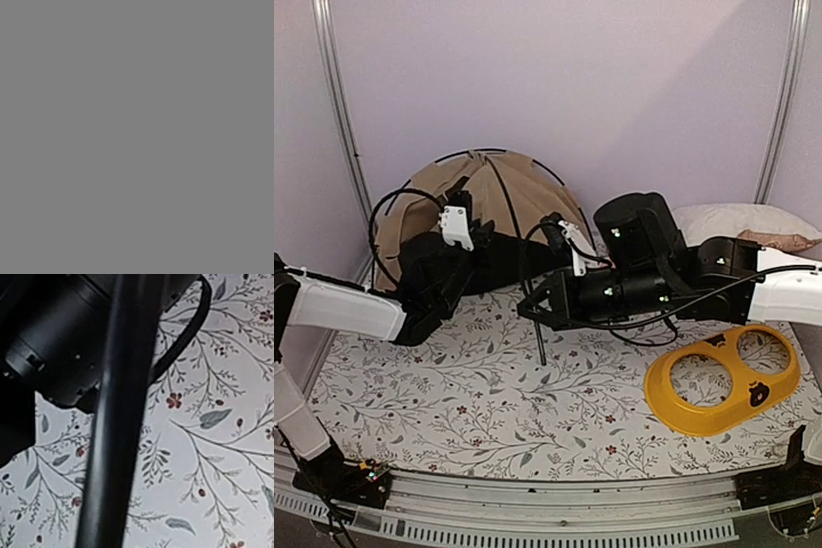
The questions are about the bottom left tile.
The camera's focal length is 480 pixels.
Need the closer of the surface at (77, 360) and the surface at (13, 530) to the camera.
surface at (77, 360)
How far is it from the surface at (140, 482) over to the surface at (13, 530) in inches? No need to be exact. Digits only.
6
How far back from the lens is the surface at (164, 425) in inches? No need to be exact. Digits only.
18
Guess how far the surface at (245, 361) is from the lens. Measure in inches. No need to be exact. Digits only.
18
